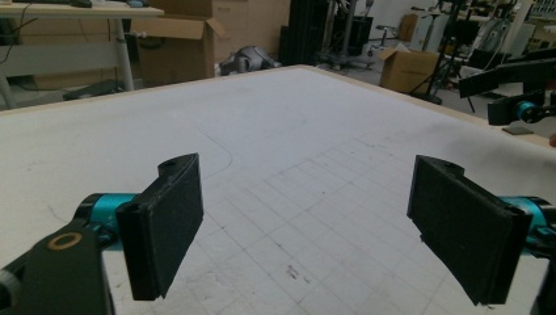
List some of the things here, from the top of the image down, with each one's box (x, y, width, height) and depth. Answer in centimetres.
- brown cardboard box: [131, 0, 93, 87], 210.2 cm
- black tripod: [409, 0, 55, 105], 263.3 cm
- white desk: [0, 3, 164, 106], 149.3 cm
- brown cardboard box: [18, 18, 99, 71], 161.4 cm
- brown cardboard box: [379, 47, 59, 46], 261.5 cm
- white desk: [0, 68, 556, 247], 26.0 cm

